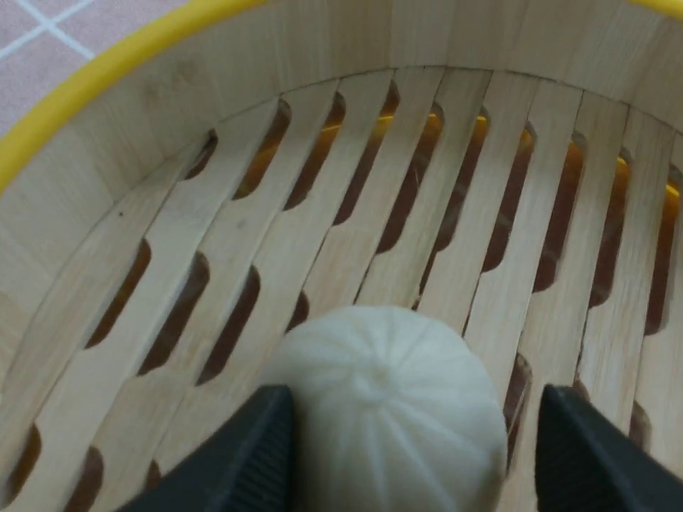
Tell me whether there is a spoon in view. No, there is no spoon in view.
Tell me which of the steamer basket at (17, 163) and the off-white bun at (387, 384) is more distant from the lens. steamer basket
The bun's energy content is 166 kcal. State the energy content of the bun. The bun's energy content is 166 kcal.
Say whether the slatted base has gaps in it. Yes, it has gaps.
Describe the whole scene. A pale, pleated bun sits between two dark gripper fingers inside a round bamboo steamer basket. The basket has a slatted base and a yellow rim, and a pinkish tiled surface shows in the top left corner.
